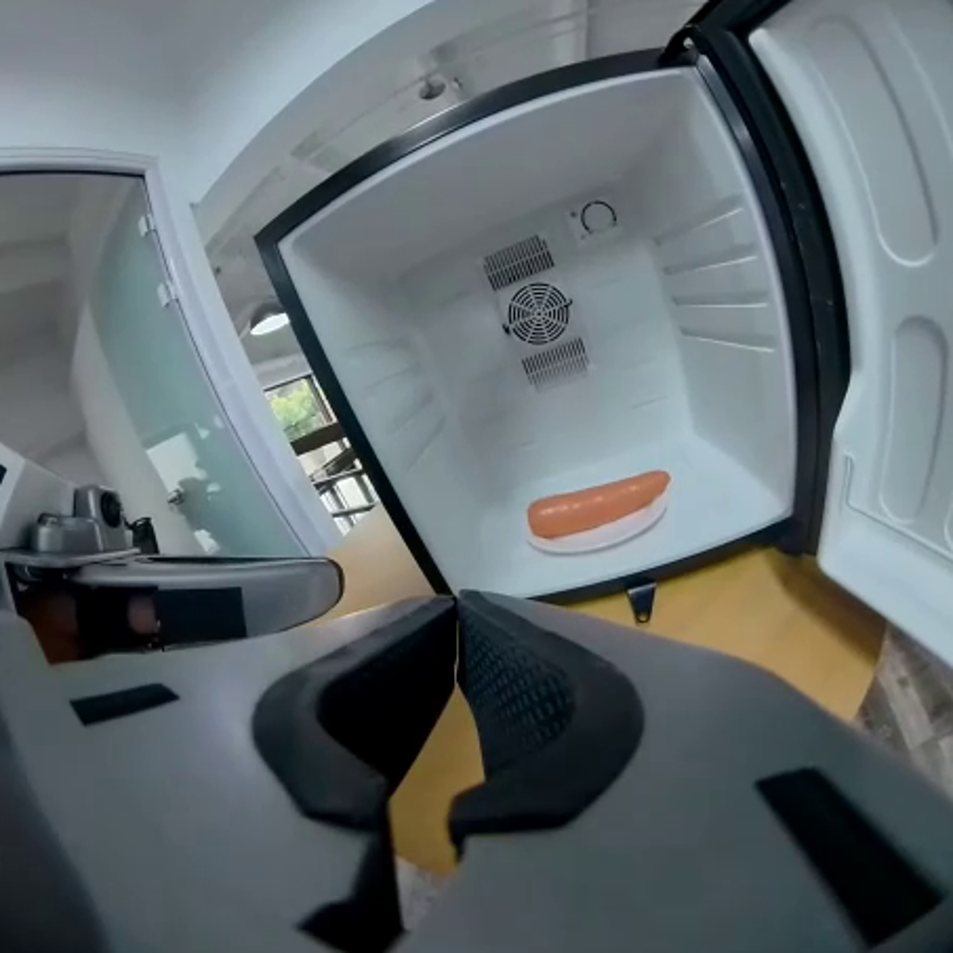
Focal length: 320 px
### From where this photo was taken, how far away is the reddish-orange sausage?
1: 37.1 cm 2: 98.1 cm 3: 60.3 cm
1: 37.1 cm

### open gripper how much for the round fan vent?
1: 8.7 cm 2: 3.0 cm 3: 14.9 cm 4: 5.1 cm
1: 8.7 cm

